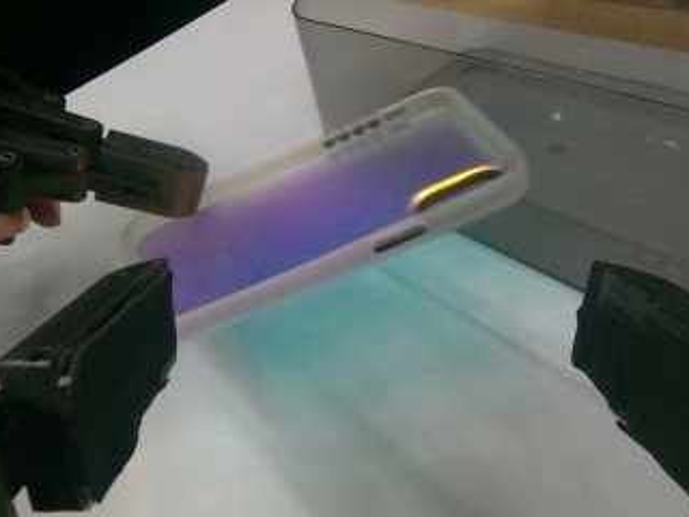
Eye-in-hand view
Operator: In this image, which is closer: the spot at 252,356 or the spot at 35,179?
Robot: spot at 35,179
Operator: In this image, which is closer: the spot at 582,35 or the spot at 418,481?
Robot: spot at 418,481
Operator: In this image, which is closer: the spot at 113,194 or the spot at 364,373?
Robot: spot at 113,194
